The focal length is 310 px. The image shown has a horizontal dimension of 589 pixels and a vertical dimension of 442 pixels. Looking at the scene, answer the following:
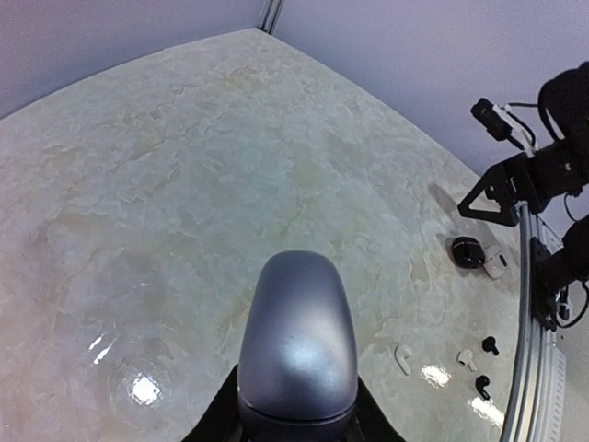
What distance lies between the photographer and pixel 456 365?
11.08 inches

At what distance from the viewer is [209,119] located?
378 mm

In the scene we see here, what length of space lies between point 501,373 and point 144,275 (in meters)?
0.406

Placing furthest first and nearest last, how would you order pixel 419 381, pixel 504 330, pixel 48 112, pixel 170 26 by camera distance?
pixel 170 26, pixel 504 330, pixel 48 112, pixel 419 381

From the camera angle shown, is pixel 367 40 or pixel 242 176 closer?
pixel 242 176

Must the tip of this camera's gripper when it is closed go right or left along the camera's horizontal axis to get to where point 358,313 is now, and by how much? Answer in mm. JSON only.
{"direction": "right", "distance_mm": 63}

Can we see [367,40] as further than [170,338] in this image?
Yes

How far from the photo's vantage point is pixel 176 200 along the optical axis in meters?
0.292

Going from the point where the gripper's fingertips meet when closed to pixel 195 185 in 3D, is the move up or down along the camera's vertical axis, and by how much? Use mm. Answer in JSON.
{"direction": "up", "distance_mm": 84}

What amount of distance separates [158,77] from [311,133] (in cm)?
23.9

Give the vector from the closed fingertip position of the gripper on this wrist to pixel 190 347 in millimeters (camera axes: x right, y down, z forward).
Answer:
(-78, 48, 125)

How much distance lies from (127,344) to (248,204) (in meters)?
0.179

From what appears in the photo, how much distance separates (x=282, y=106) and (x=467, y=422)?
0.473 meters

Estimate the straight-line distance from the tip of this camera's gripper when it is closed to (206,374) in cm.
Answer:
14.9

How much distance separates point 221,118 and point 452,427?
448 millimetres

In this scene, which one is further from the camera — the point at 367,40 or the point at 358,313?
the point at 367,40

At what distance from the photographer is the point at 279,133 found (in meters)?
0.406

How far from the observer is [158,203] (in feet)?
0.928

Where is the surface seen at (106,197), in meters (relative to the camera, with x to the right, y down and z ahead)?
(-0.178, -0.018, 0.265)

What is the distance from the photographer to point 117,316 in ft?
0.688

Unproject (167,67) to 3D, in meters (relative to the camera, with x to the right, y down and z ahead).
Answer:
(-0.191, -0.229, 0.422)

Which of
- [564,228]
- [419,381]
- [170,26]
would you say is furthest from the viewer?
[564,228]

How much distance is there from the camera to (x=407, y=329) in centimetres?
29.1

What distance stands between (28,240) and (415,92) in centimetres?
68.6

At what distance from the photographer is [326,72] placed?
0.578 m

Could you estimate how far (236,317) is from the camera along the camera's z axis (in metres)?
0.245

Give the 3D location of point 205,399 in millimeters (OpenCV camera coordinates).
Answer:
(-63, 135, 198)
